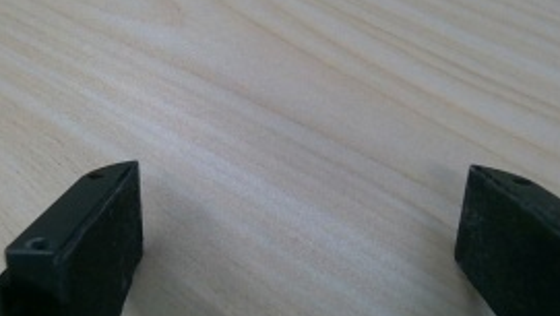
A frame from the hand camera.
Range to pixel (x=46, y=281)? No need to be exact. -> Pixel (x=46, y=281) sits about 6 cm away.
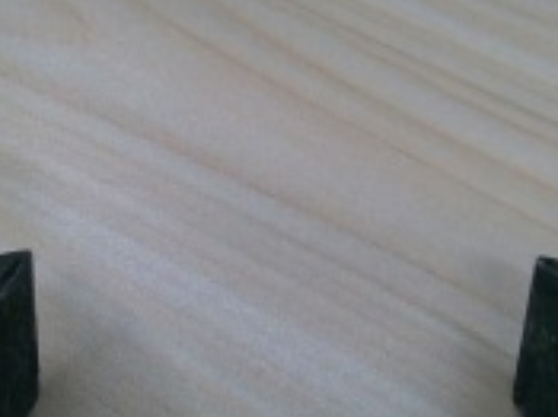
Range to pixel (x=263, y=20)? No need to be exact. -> Pixel (x=263, y=20) sits about 15 cm away.
